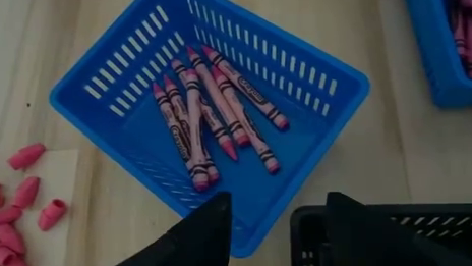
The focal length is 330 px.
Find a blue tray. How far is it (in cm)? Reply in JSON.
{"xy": [178, 16], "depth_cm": 23.0}
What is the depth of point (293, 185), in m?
0.161
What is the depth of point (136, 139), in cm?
23.8
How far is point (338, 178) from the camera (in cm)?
21.4
